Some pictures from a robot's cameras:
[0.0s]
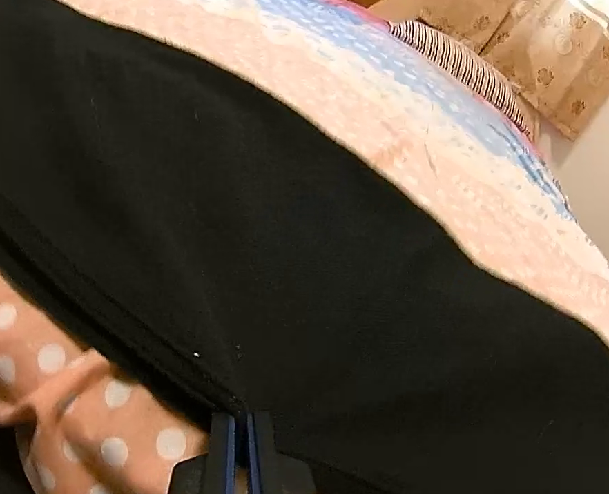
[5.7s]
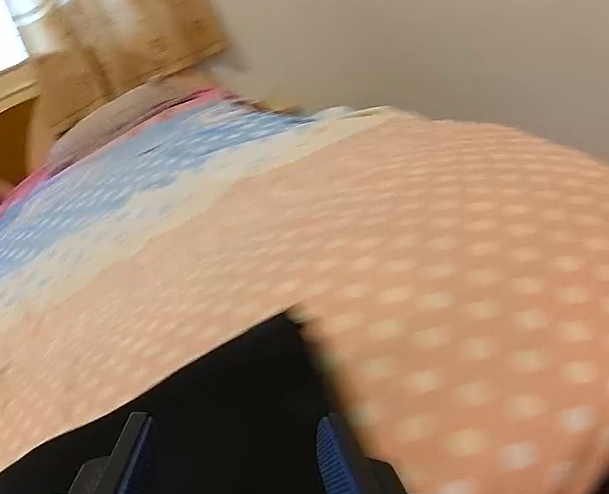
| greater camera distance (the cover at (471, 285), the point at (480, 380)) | the cover at (471, 285) |
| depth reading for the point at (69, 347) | 32 centimeters |
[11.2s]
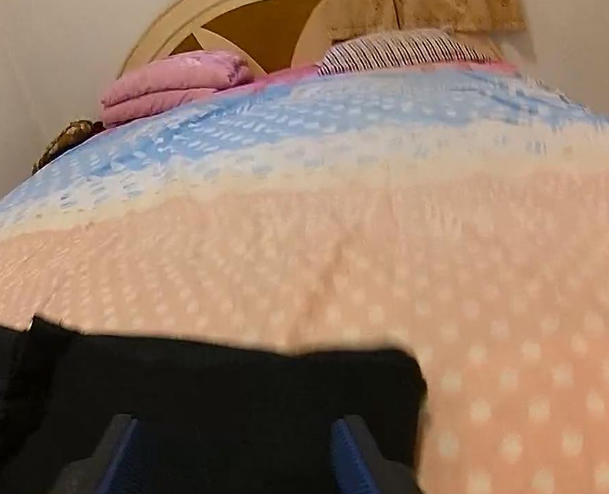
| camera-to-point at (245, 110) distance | 102 centimeters |
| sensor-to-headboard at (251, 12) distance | 165 centimeters |
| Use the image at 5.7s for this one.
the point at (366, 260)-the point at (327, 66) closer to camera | the point at (366, 260) |
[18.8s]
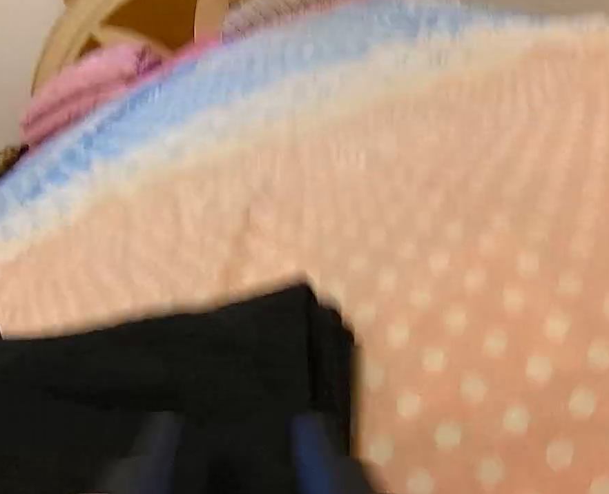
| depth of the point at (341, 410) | 14 centimeters |
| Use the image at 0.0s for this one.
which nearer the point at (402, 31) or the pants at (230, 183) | the pants at (230, 183) |
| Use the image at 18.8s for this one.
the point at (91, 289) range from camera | 30 centimeters |
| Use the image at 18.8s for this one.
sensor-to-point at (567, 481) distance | 10 centimeters |
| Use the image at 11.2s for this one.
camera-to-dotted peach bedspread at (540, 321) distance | 17 centimeters |
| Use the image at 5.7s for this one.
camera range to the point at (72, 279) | 49 centimeters |
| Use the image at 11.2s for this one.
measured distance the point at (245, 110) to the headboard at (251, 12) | 93 centimeters |
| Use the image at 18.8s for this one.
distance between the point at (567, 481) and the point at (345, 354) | 10 centimeters |
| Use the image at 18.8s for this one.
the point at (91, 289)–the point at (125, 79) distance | 133 centimeters |
